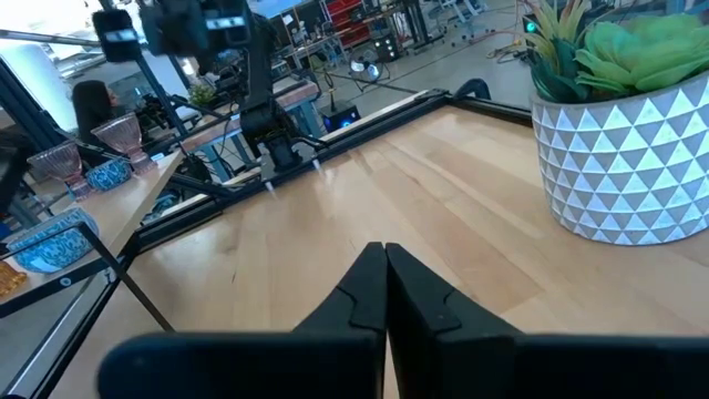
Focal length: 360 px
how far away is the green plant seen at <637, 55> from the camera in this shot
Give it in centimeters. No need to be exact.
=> I'd estimate 23 centimeters.
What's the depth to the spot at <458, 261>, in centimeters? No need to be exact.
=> Roughly 35 centimeters.
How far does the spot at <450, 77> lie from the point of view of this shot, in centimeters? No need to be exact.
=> Its depth is about 339 centimeters.
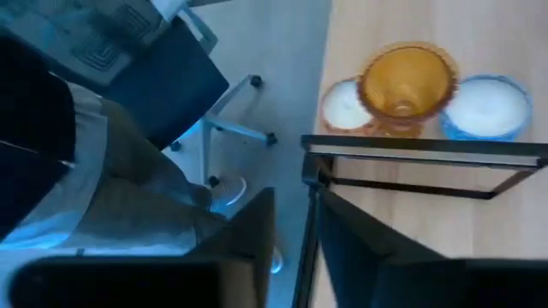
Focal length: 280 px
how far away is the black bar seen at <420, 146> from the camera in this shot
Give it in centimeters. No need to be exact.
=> I'd estimate 24 centimeters.
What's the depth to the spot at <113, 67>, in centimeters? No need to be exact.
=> Roughly 124 centimeters.
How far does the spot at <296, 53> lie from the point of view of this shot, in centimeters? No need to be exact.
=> Its depth is about 156 centimeters.
